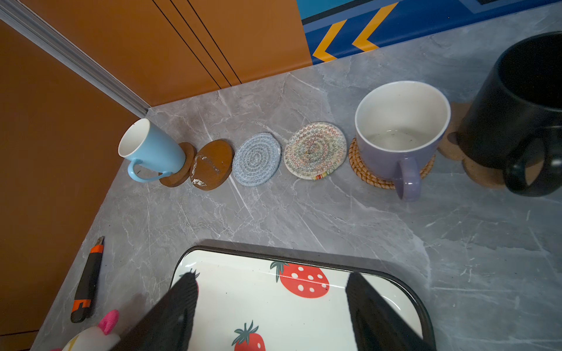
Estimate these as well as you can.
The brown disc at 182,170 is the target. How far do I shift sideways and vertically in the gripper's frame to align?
20.4 cm to the left, 11.4 cm down

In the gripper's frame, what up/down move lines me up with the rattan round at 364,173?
4.6 cm down

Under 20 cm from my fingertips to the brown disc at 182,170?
no

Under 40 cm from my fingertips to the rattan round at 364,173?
yes

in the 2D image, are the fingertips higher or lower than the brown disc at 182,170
lower

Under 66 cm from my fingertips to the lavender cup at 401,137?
yes

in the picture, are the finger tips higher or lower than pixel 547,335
higher

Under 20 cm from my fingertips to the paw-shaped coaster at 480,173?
no

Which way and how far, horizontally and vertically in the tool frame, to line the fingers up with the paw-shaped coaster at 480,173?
24.5 cm to the right, 2.0 cm down

